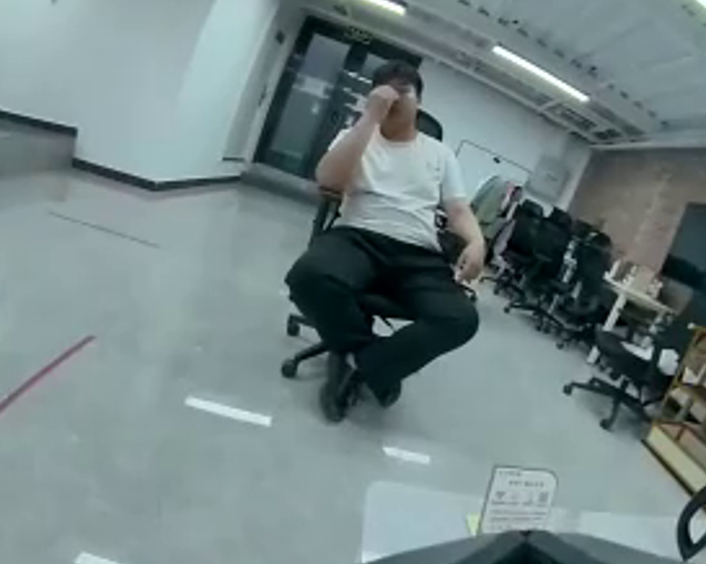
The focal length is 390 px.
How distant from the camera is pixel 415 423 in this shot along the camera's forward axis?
4.933ft

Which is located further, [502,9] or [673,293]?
[502,9]

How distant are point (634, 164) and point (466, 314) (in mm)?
4545

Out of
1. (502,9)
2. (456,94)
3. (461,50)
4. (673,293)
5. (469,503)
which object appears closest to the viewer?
(469,503)

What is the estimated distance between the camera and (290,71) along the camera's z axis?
5740 mm

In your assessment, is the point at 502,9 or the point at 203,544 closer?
the point at 203,544

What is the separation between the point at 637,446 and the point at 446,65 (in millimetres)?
5395

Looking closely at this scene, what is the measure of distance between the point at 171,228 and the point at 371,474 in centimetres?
254.1

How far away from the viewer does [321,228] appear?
63.67 inches

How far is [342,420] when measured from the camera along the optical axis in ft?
4.665

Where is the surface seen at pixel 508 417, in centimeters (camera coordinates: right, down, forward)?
(71.1, 65.4, 169.8)

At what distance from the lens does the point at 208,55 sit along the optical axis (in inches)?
150.62

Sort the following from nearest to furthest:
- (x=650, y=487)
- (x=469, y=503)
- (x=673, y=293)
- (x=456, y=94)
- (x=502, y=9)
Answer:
1. (x=469, y=503)
2. (x=650, y=487)
3. (x=673, y=293)
4. (x=502, y=9)
5. (x=456, y=94)

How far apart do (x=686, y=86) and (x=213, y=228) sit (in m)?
4.485

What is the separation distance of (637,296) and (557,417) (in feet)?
5.580

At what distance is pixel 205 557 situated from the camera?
0.803m

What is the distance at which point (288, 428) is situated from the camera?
1.317 m

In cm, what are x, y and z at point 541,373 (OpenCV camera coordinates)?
(123.6, 61.3, 236.3)

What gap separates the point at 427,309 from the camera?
52.50 inches

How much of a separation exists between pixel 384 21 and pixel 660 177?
4.117m

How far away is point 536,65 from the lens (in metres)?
3.721

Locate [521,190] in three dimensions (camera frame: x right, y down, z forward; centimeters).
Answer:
(146.6, -88.9, 335.4)

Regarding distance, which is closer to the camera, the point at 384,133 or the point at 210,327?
the point at 384,133
